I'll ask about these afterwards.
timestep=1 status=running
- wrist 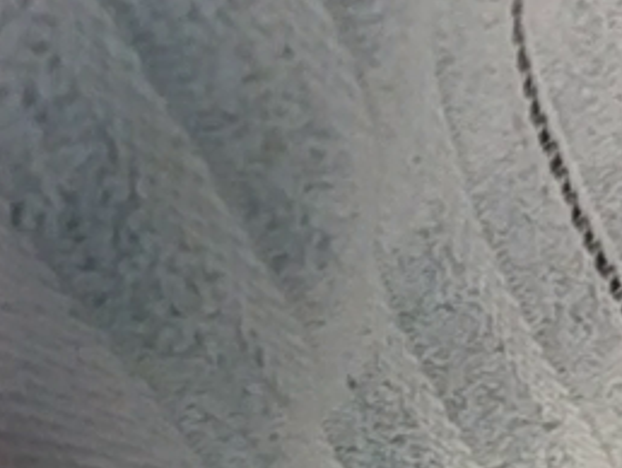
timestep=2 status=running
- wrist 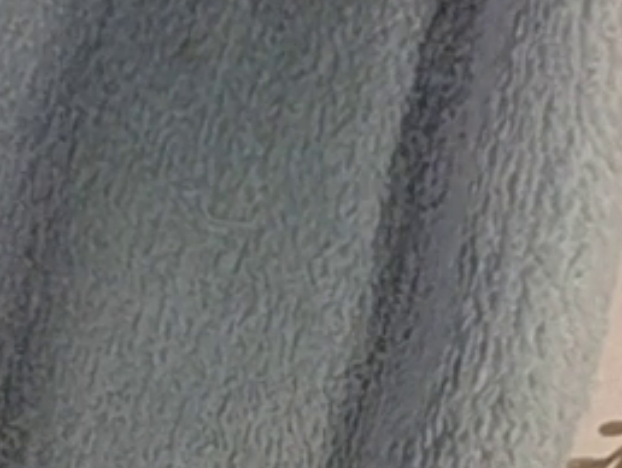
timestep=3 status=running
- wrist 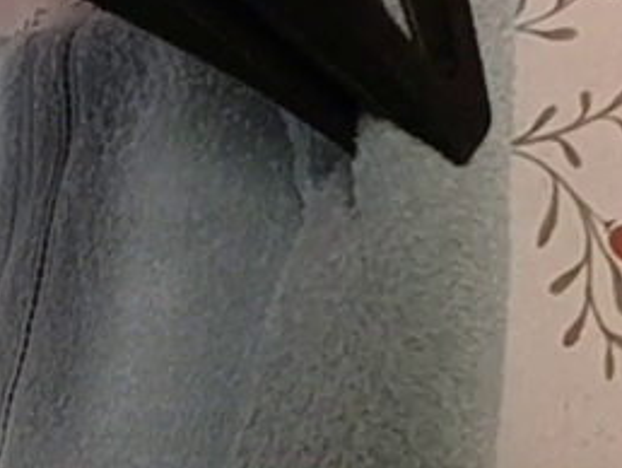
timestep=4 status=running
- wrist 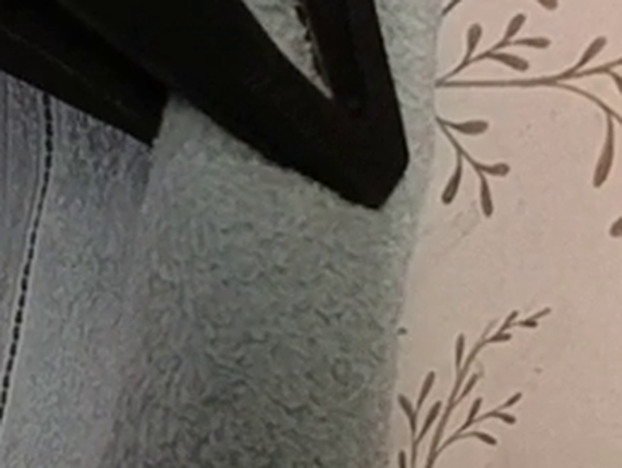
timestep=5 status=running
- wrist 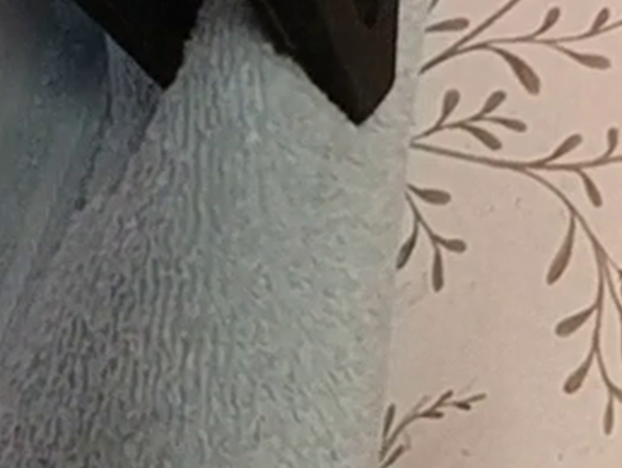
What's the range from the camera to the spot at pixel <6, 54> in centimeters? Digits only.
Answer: 17.2
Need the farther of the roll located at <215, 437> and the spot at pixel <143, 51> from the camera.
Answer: spot at pixel <143, 51>
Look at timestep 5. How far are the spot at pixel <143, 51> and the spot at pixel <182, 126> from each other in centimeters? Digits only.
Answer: 1.8
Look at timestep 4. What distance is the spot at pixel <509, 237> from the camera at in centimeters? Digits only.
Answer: 14.8
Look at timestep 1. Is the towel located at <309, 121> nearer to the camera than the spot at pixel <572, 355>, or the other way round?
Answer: towel located at <309, 121>
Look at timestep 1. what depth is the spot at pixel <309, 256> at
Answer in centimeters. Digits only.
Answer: 9.3
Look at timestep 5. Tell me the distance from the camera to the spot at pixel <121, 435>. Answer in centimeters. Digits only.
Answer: 9.8
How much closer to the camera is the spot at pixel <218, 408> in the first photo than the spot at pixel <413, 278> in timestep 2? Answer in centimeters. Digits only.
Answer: 2.5
